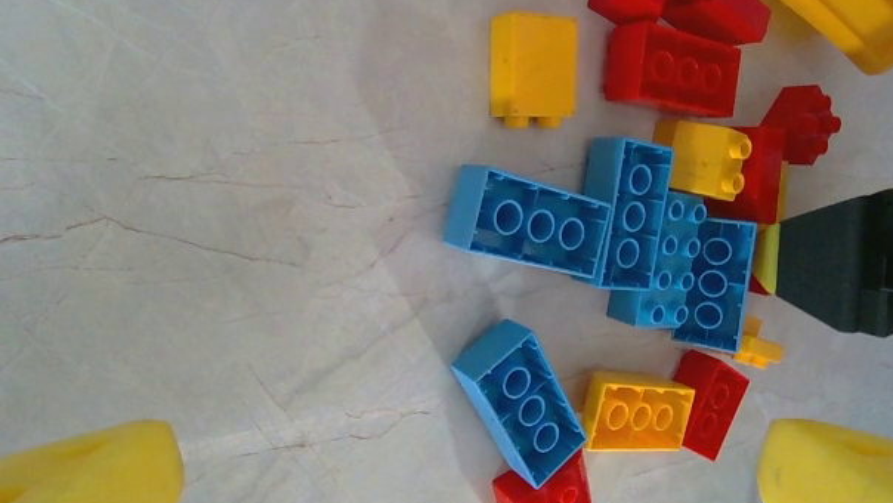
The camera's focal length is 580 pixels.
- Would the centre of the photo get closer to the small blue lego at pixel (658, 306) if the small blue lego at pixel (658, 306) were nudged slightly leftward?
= yes
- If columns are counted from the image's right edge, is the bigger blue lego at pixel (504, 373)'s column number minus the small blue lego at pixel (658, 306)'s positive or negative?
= positive
